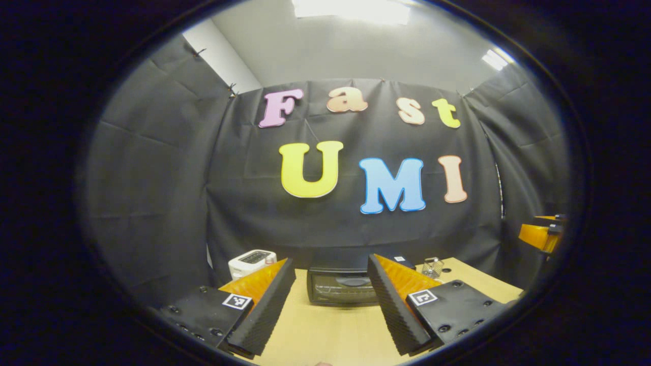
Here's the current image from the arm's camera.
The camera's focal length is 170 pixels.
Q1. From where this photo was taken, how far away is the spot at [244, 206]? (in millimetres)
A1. Maybe 837 mm.

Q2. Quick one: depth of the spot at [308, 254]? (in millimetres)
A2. 778 mm or so.

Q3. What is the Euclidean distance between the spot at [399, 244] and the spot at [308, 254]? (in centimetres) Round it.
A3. ~47 cm

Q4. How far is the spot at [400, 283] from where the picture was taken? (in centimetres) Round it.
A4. I'd say 9 cm.

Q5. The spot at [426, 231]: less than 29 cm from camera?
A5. no

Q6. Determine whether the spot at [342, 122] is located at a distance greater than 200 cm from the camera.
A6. no

